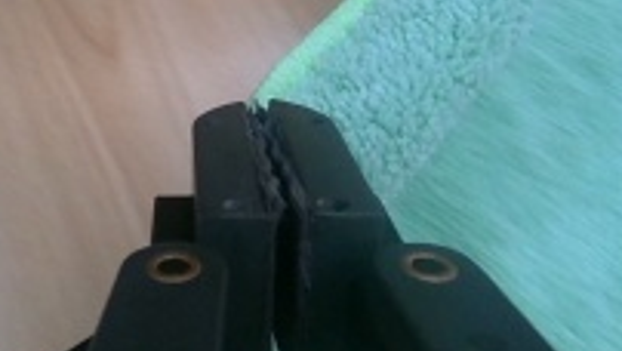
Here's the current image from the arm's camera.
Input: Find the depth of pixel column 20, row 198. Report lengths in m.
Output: 0.170
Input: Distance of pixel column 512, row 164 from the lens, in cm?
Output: 19.1
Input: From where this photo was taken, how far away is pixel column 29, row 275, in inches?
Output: 6.4
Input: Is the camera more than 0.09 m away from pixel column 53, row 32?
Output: yes
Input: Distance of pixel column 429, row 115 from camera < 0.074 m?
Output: no
